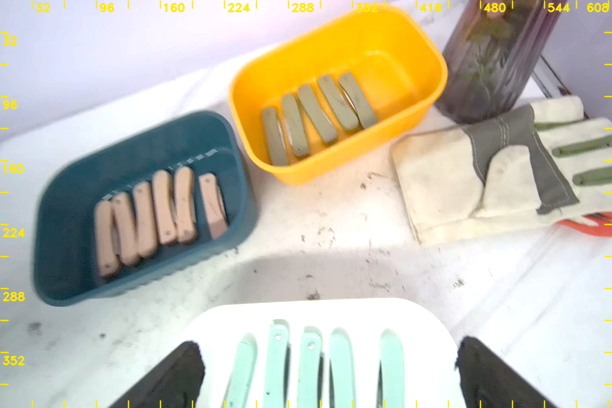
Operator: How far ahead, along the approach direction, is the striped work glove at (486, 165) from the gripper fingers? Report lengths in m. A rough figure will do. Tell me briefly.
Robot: 0.23 m from the fingertips.
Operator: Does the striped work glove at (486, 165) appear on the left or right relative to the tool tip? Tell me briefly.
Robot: Right!
